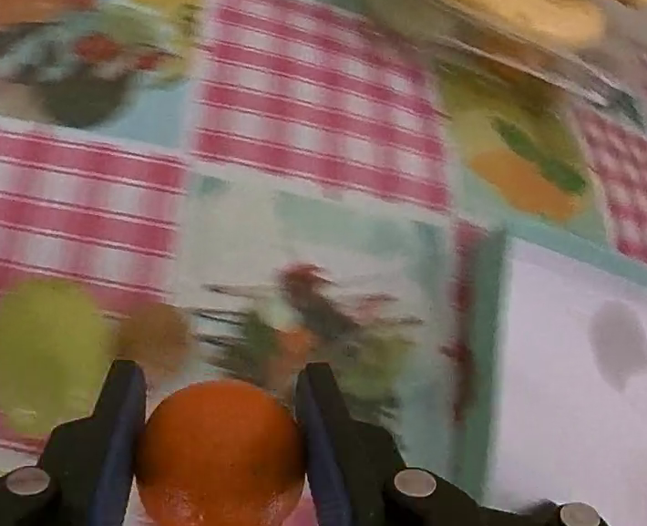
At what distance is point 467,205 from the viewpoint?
0.894 ft

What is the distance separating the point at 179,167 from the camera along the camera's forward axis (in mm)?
221

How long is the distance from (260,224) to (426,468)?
0.123 metres

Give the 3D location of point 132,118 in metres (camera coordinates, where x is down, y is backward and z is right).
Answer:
(-0.061, -0.220, -0.079)

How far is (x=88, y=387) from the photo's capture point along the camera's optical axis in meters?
0.152

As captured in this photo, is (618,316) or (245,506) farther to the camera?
(618,316)

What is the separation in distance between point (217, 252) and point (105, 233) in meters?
0.044

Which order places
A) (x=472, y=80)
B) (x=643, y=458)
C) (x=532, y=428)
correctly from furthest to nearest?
(x=472, y=80) → (x=643, y=458) → (x=532, y=428)

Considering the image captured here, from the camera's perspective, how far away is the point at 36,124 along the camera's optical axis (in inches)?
7.96

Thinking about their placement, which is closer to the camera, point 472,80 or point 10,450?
point 10,450

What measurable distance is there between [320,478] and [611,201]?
1.012 feet

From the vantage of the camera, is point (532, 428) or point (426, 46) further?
point (426, 46)

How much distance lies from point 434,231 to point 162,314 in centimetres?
13.2

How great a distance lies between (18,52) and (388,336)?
0.205 m

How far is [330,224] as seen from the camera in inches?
9.45

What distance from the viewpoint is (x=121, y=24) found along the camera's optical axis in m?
0.235

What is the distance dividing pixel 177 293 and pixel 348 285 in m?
0.072

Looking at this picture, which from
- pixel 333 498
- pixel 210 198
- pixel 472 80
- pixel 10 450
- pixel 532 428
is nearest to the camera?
pixel 333 498

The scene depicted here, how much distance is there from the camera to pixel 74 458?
0.077 meters

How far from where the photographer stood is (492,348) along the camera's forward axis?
21.8 centimetres

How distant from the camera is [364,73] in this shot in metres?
0.283

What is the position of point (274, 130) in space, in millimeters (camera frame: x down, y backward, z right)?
(-59, -244, -21)

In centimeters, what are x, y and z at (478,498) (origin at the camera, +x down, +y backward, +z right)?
(8.8, -19.4, 6.2)
